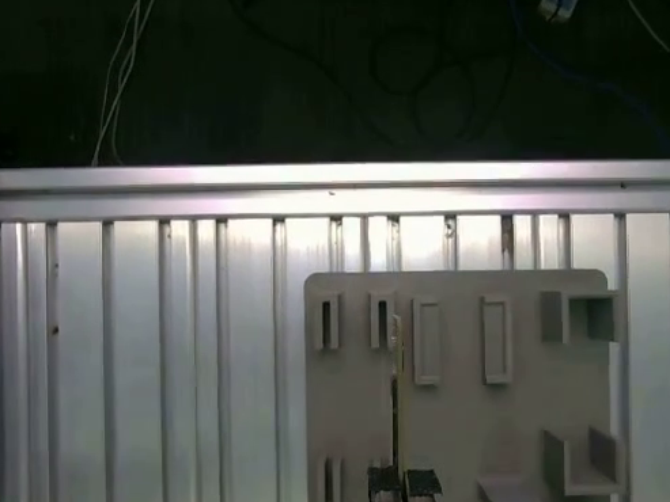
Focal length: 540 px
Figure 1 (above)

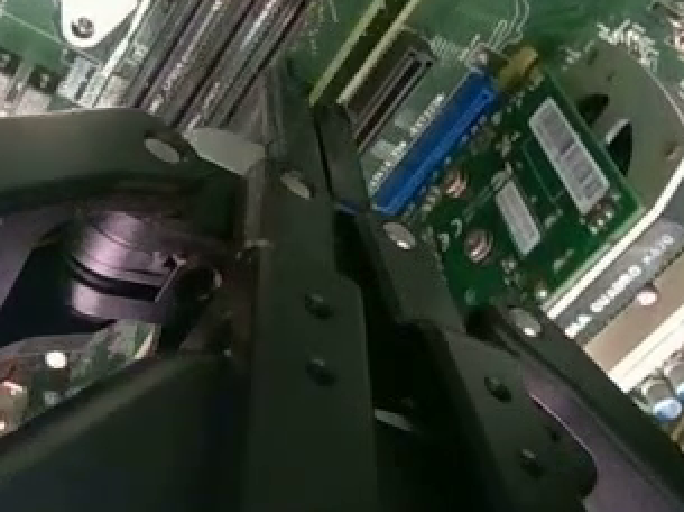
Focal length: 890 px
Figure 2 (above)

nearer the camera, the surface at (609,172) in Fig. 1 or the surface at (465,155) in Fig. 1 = surface at (609,172) in Fig. 1
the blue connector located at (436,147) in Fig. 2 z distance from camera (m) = 0.211
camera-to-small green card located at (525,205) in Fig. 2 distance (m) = 0.177
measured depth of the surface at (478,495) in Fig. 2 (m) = 0.085
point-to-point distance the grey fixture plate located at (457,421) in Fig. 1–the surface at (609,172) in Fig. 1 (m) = 0.203
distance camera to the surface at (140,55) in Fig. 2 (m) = 0.199
